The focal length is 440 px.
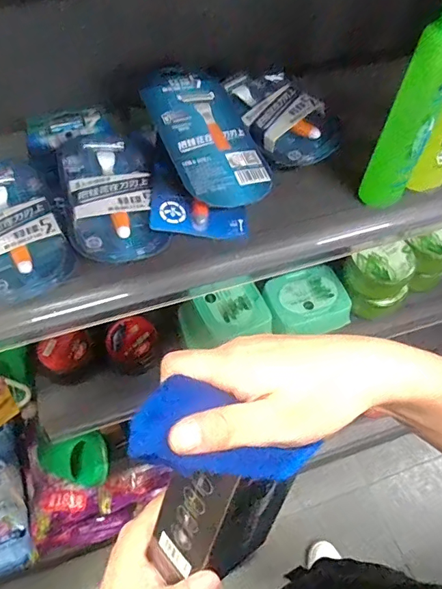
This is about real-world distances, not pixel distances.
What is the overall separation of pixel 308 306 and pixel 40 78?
0.478m

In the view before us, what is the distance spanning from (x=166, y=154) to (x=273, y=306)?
1.019 feet

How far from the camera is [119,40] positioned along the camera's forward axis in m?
0.560

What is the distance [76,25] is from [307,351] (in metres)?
0.512

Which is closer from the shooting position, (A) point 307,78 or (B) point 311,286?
(A) point 307,78

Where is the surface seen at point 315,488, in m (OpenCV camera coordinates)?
(0.283, 0.582, 1.311)

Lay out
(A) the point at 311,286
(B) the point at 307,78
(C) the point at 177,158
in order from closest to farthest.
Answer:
(C) the point at 177,158
(B) the point at 307,78
(A) the point at 311,286

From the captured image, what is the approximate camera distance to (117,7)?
53.5 cm

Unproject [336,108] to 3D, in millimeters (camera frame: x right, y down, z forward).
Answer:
(166, -267, 627)

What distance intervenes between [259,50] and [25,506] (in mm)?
1163

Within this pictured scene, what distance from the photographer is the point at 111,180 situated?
44.0 cm

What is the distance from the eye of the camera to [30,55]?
0.534 m

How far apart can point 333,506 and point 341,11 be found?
4.088 feet

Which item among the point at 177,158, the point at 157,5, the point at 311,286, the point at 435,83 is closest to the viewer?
the point at 435,83

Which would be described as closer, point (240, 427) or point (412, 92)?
point (240, 427)

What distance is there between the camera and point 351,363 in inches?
9.82

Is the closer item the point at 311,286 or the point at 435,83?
the point at 435,83

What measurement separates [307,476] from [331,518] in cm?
13.2

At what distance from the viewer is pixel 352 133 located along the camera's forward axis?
636mm

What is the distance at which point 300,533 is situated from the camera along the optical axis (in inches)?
49.67

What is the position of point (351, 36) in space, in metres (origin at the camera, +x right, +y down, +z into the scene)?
(0.170, -0.337, 0.570)

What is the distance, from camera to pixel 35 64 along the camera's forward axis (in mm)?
543

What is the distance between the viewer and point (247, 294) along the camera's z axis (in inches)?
24.33
